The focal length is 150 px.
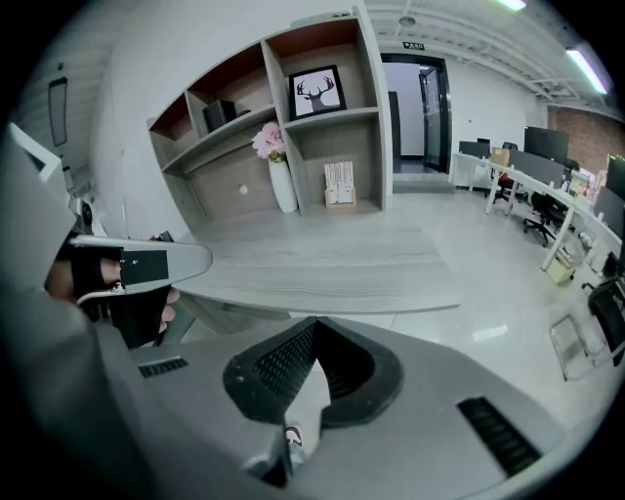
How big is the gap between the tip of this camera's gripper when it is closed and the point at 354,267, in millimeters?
164

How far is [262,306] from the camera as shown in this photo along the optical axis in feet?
0.714

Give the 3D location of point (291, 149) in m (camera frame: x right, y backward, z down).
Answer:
(-0.070, -0.374, -0.267)

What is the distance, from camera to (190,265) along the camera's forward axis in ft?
1.193

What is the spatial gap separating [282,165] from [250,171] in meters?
0.191

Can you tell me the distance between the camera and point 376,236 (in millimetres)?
311

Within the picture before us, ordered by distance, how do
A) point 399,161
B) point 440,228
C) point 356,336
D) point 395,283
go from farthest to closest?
point 399,161 > point 440,228 > point 395,283 > point 356,336

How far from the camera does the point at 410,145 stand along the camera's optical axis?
2655mm

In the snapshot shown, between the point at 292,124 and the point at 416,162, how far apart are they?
3.891 meters

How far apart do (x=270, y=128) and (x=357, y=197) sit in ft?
1.217

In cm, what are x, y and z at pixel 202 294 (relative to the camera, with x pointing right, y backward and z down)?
(-23.8, -25.7, 10.5)

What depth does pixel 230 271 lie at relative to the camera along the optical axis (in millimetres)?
302

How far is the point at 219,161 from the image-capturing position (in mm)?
525

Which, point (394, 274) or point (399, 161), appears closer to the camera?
point (394, 274)

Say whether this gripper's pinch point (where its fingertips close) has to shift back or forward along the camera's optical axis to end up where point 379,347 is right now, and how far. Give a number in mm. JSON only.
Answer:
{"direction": "back", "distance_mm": 49}

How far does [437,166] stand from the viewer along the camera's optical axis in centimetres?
248.2

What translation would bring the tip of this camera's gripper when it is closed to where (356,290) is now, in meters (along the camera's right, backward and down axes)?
(0.068, -0.105, 0.016)

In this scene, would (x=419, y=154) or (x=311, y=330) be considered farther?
(x=419, y=154)

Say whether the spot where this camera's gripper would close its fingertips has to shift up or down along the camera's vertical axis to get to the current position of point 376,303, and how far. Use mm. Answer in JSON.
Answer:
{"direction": "down", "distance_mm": 28}

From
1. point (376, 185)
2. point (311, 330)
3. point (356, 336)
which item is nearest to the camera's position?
point (356, 336)

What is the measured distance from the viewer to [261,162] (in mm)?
514

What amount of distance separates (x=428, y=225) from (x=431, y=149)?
2489mm

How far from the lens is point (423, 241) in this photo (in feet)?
0.876

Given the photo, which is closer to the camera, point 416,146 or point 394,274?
point 394,274

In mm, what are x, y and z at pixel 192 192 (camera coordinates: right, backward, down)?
(-636, -612, -266)

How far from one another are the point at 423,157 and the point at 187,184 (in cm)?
423.0

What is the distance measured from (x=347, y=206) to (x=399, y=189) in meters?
2.729
